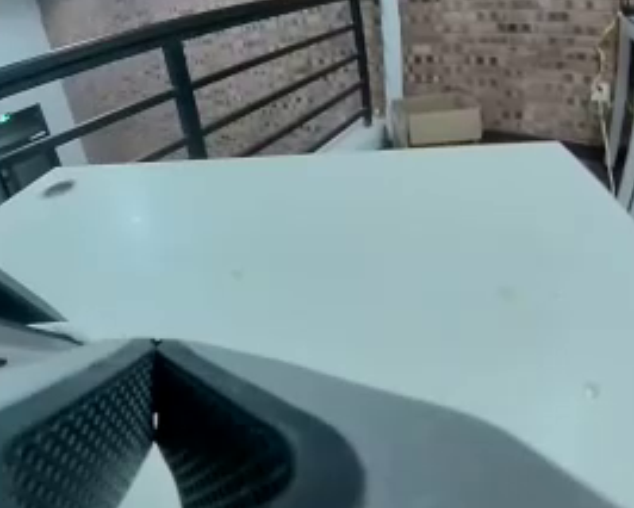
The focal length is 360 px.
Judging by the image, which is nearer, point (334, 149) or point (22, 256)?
point (22, 256)

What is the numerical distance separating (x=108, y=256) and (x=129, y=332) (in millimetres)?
115

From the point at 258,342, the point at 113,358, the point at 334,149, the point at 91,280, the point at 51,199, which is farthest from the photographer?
the point at 334,149

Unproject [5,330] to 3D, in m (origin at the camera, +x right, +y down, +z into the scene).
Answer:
(-0.159, 0.052, 0.149)

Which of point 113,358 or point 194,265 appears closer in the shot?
point 113,358

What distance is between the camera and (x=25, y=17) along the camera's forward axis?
3.35 meters

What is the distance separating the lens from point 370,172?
441 millimetres

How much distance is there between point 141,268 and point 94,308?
2.39 inches

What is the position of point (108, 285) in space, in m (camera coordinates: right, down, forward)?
(-0.180, 0.035, 0.290)

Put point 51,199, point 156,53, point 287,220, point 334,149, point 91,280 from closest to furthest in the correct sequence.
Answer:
point 91,280, point 287,220, point 51,199, point 334,149, point 156,53

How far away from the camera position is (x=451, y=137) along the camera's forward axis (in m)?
1.93

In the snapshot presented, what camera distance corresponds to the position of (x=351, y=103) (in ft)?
8.03

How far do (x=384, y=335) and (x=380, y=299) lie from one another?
0.03m

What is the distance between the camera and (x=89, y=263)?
314mm

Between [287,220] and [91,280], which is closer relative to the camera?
[91,280]

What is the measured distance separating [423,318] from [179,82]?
1.09 m

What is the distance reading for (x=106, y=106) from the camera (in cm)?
409.5

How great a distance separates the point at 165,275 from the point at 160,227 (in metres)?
0.09

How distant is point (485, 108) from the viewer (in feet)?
6.97

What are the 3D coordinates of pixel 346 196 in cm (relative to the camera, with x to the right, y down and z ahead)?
(3.3, -5.9, 40.0)

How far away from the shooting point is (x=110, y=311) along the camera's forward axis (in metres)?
0.27

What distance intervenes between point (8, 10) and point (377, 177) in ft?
19.96

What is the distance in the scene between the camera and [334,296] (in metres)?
0.29
